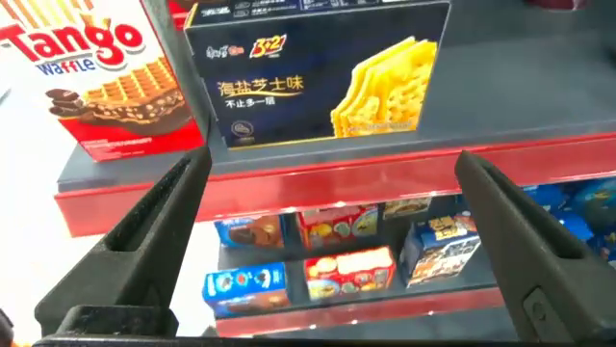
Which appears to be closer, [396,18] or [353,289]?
[396,18]

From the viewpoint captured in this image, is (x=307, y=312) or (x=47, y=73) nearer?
(x=47, y=73)

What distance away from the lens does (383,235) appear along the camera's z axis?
1.907 ft

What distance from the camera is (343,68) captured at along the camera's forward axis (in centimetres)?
19.7

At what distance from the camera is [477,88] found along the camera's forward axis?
0.868 ft

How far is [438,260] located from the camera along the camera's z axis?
18.42 inches

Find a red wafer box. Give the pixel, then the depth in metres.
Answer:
[92, 77], 0.188 metres

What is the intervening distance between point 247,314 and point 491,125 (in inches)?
17.41

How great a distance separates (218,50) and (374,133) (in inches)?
4.90

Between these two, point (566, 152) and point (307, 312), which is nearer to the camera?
point (566, 152)

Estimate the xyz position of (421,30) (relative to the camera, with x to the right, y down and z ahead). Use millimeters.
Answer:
(65, -84, 183)

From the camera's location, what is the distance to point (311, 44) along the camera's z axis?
183 millimetres

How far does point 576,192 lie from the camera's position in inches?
20.64

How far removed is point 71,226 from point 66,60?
12.7cm

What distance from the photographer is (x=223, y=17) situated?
0.175m

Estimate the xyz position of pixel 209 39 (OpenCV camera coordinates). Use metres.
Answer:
(-0.056, -0.076, 0.175)

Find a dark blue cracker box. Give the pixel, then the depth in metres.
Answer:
(319,77), 0.200 metres

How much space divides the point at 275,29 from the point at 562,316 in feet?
0.561

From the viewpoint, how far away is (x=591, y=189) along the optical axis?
512mm
